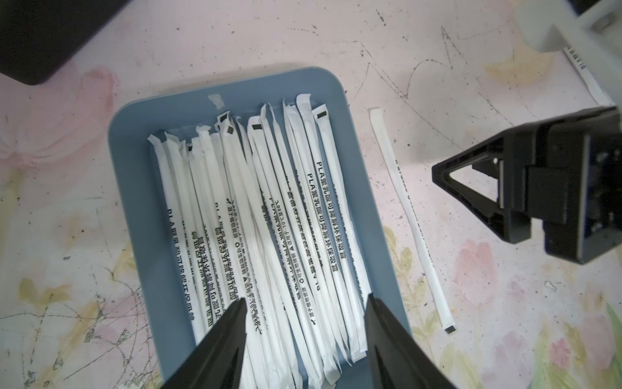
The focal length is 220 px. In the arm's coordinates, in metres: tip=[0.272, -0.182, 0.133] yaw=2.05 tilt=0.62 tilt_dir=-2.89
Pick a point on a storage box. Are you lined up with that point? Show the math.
Storage box: at (134, 202)
Going straight down, the gripper lands at: (289, 266)
Error right in the picture ≈ -0.120 m
Error up in the picture ≈ 0.052 m
Picture right, in the arm's axes = (cos(yaw), sin(yaw)) = (cos(2.05), sin(2.05)) = (-0.461, 0.887)
Picture up, in the arm's axes = (-sin(yaw), cos(yaw)) = (-0.887, -0.461)
Move = error right × picture right + error up × picture up = -0.120 × (-0.461, 0.887) + 0.052 × (-0.887, -0.461) = (0.009, -0.130) m
Target = tip + move = (0.272, -0.182) + (0.009, -0.130) = (0.281, -0.312) m
Distance to move = √(0.009² + (-0.130)²) = 0.130 m
Lined up (within 0.02 m)? 0.130 ≥ 0.02, so no
